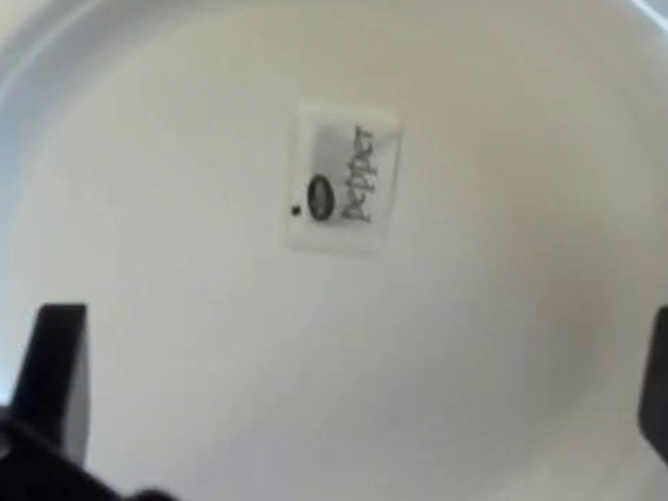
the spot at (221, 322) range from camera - 0.280 m
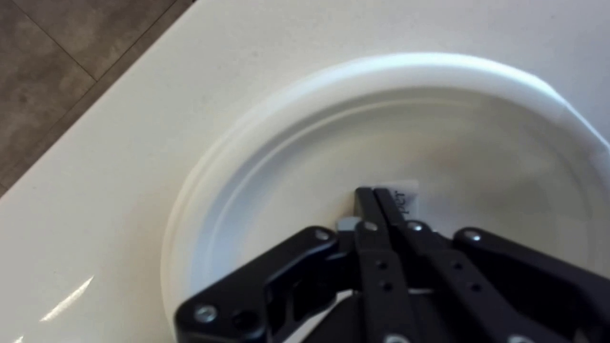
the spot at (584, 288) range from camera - 0.094 m
